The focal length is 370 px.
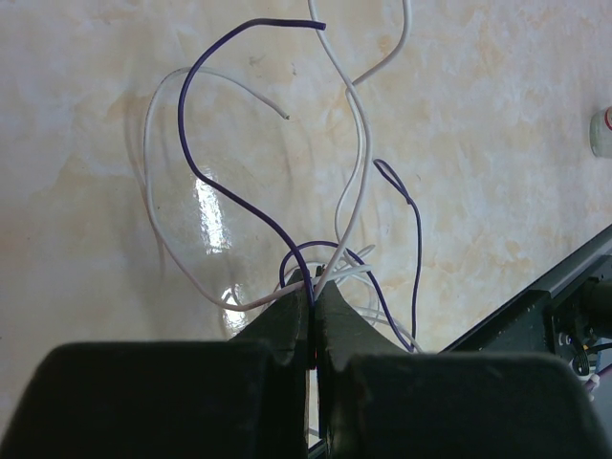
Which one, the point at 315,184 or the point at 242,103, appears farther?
the point at 315,184

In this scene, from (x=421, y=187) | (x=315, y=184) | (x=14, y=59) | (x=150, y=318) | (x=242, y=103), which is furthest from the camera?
(x=421, y=187)

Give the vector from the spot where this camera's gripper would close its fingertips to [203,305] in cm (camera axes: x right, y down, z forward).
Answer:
(-4.7, 1.3, 1.1)

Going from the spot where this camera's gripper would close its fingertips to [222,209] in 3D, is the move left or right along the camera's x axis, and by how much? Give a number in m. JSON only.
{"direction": "left", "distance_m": 0.040}

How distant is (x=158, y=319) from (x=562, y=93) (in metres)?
0.45

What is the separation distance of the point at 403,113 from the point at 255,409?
23.2 cm

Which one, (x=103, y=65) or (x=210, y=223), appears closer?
(x=103, y=65)

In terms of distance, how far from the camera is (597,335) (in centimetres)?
40.1

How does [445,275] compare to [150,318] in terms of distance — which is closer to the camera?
[150,318]

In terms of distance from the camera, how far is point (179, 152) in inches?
6.01

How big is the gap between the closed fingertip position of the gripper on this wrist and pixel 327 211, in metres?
0.06

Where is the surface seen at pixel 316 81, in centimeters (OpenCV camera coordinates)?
(0.3, -7.8, 19.5)

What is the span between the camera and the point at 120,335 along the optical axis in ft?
0.46

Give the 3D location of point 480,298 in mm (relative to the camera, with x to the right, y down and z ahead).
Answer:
(136, 55, 299)

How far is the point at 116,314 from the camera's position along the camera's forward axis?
0.14 meters

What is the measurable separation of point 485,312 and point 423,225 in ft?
0.36

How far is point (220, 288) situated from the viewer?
0.17 meters

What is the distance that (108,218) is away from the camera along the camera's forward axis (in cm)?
13.7

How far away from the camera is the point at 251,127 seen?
172 millimetres

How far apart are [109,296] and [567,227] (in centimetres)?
45.2

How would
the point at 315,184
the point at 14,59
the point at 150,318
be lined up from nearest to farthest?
the point at 14,59, the point at 150,318, the point at 315,184

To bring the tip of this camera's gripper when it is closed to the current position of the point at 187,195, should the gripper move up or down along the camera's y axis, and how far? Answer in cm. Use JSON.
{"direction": "up", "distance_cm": 3.4}

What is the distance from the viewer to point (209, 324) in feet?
0.53

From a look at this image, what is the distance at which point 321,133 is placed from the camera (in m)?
0.20

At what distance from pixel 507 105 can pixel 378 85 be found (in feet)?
0.54

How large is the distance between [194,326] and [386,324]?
0.12 m

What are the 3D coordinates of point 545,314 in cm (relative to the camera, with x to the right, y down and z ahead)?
(23.4, 8.4, 36.8)
